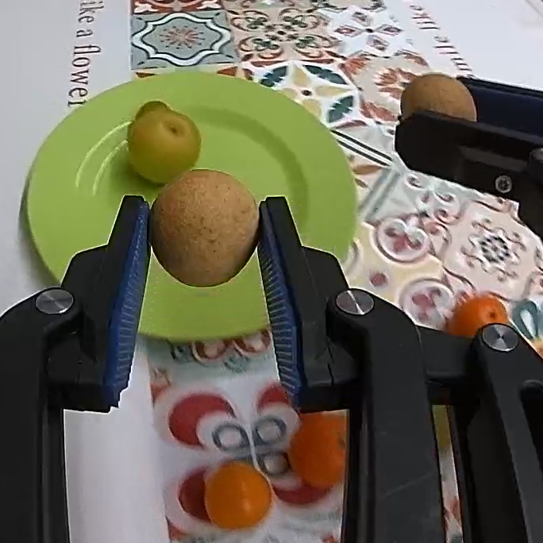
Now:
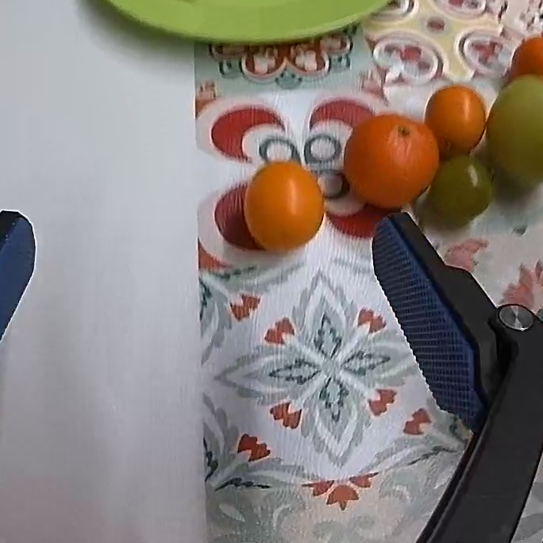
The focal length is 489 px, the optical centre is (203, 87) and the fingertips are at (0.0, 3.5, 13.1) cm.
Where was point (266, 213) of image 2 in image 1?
[223, 508]
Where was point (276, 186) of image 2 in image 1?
[231, 487]
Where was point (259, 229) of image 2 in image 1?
[218, 517]
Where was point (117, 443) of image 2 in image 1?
out of view
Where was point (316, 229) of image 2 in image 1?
[265, 512]
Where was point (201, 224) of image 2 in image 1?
[167, 502]
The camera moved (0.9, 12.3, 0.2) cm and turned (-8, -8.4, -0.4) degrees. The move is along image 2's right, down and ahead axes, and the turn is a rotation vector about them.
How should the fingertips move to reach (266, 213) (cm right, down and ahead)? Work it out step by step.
Same point in image 1: (223, 508)
Lens distortion: too large to triangulate
Depth ≈ 17.8 cm
Right of the camera ≈ 2.4 cm
Down from the camera ≈ 4.7 cm
From the fingertips = (right, down, depth) - fingertips = (2.4, 4.7, 17.8) - (0.0, 3.5, 13.1) = (2.4, 1.2, 4.7) cm
If I closed now, would that point be between the fingertips? no
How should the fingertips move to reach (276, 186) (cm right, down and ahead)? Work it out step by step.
Same point in image 1: (231, 487)
Lens distortion: too large to triangulate
Depth ≈ 18.2 cm
Right of the camera = (x - centre x) · depth / focal length = (276 - 203) · 18.2 / 489 = 2.7 cm
Down from the camera = (y - centre y) · depth / focal length = (186 - 87) · 18.2 / 489 = 3.7 cm
From the fingertips = (right, down, depth) - fingertips = (2.7, 3.7, 18.2) - (0.0, 3.5, 13.1) = (2.7, 0.2, 5.1) cm
If I closed now, would that point be between the fingertips? no
